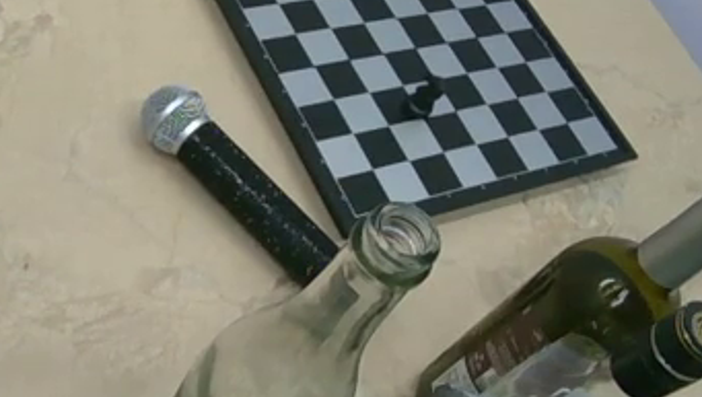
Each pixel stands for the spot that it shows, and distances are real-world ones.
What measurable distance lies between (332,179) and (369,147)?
5.1 centimetres

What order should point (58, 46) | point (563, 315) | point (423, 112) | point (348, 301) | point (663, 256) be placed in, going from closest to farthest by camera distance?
1. point (348, 301)
2. point (663, 256)
3. point (563, 315)
4. point (58, 46)
5. point (423, 112)

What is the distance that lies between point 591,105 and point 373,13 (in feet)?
0.719

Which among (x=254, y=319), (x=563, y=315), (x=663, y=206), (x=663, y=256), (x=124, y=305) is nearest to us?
(x=254, y=319)

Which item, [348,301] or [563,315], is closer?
[348,301]

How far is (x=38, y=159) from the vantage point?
0.627m

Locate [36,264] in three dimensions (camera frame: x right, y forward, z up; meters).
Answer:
(-0.216, 0.582, -0.045)

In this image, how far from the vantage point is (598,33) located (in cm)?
95.6

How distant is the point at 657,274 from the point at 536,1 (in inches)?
21.36

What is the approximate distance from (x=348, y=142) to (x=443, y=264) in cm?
12.2

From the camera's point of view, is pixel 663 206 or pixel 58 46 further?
pixel 663 206

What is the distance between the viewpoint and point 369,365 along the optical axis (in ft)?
2.097

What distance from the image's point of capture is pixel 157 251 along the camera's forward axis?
62.4 centimetres

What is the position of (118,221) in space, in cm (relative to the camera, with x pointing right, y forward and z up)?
(-16.9, 62.4, -1.6)

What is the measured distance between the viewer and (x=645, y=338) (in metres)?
0.402

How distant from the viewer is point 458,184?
74.2 centimetres

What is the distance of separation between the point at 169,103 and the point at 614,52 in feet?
1.656

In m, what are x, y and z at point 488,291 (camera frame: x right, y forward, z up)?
(0.105, 0.718, -0.074)

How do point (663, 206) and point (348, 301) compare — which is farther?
point (663, 206)

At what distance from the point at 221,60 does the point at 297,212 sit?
0.583 feet

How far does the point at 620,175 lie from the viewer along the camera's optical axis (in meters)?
0.851

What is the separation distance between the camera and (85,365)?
557 millimetres

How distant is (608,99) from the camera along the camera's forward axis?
90.5 cm
